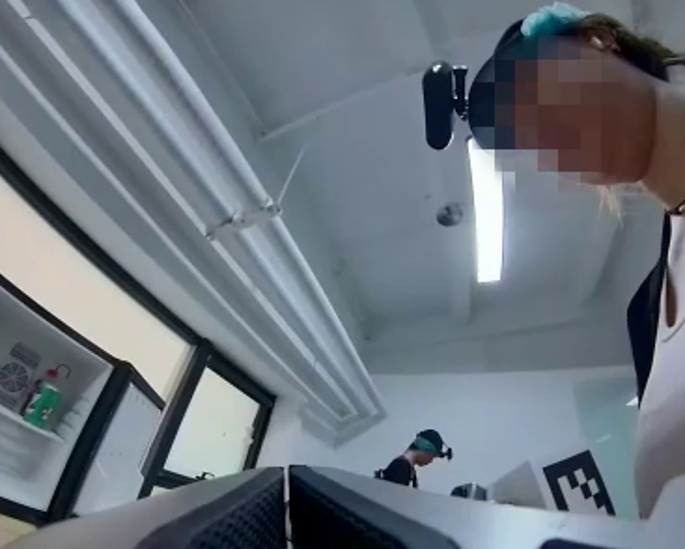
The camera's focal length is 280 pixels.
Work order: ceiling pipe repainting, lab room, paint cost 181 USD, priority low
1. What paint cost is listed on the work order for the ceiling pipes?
181 USD
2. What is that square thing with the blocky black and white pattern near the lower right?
It looks like a printed visual marker, the kind cameras use for tracking.
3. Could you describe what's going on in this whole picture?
The view looks up from a low angle in a white room with pipes running along the ceiling and a bright strip light. A person with a blurred face leans in from the right wearing a head-mounted device, and another person with similar headgear is in the background. Dark-framed windows or panels and a shelf with a few items are on the left, and dark gripper jaws show at the bottom.
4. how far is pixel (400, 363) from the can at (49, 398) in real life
3.18 m
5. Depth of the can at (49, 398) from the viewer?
0.41 m
